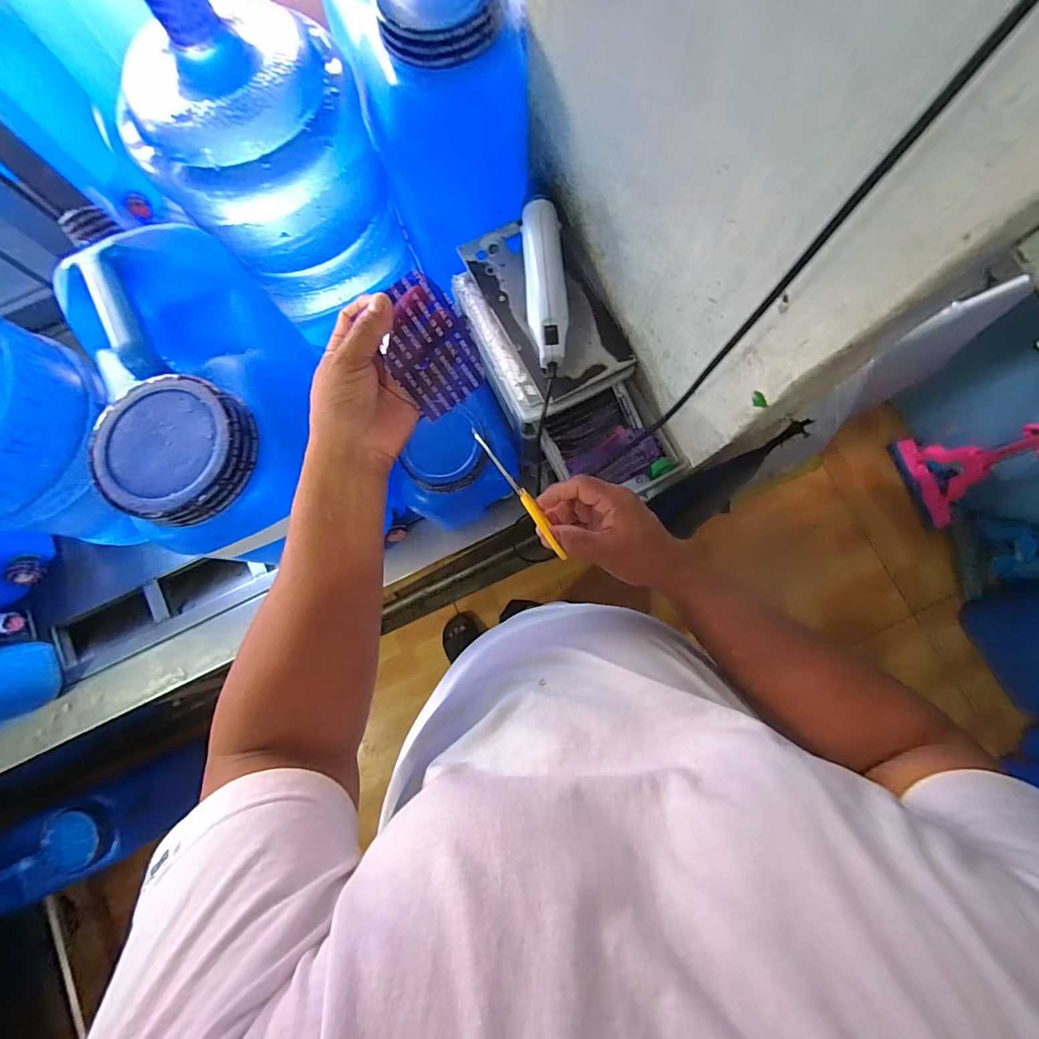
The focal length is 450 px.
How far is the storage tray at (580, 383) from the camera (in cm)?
55.8
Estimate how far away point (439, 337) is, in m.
0.35
